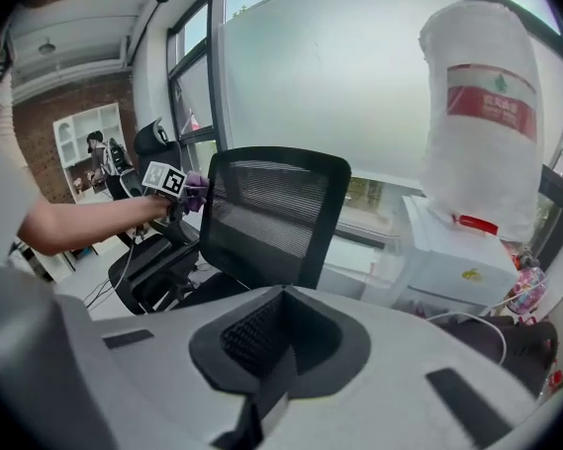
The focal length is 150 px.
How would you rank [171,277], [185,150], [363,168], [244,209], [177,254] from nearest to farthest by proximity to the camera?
[244,209], [177,254], [171,277], [363,168], [185,150]

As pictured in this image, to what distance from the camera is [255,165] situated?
0.390 metres

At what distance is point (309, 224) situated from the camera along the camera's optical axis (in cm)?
30.6

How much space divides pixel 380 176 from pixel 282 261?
750 millimetres

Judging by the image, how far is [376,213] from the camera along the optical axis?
0.933 m

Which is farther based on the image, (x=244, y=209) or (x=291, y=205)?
(x=244, y=209)

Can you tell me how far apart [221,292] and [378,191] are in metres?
1.056

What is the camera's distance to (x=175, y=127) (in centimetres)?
141.0

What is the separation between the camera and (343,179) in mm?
252

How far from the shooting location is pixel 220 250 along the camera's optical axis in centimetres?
52.3

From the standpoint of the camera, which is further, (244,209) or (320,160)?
(244,209)

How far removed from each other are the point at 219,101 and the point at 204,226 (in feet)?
3.565

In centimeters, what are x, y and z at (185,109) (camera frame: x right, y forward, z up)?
(-121.0, 135.3, 141.2)

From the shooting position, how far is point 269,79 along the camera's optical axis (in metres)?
0.722

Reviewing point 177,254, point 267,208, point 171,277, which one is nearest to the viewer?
point 267,208

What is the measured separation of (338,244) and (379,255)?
0.838 feet

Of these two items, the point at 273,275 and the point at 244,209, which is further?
the point at 244,209

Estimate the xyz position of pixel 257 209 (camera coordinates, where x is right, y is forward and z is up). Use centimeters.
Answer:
(-6.4, 39.8, 4.2)

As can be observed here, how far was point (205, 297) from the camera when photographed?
1.954ft

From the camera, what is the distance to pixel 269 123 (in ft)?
2.980

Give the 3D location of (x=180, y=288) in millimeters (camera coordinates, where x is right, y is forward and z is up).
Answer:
(-678, 871, -438)

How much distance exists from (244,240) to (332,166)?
0.315m

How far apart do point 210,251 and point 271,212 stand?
35.2 cm
